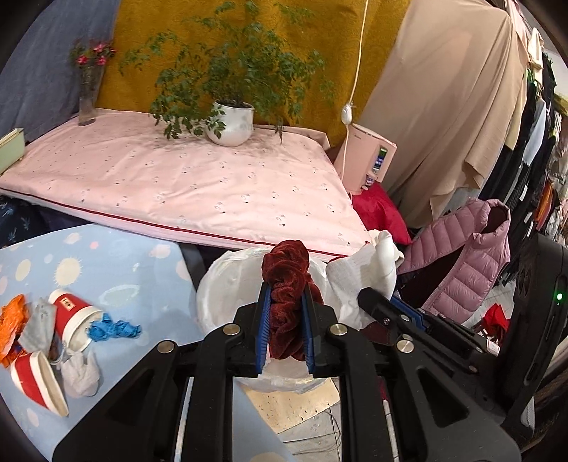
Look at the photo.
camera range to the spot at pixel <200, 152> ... 58 centimetres
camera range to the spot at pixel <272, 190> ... 53 centimetres
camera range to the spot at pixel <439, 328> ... 13 centimetres
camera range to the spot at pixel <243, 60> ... 47 centimetres
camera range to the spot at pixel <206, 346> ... 7 centimetres
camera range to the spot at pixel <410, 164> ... 94 centimetres
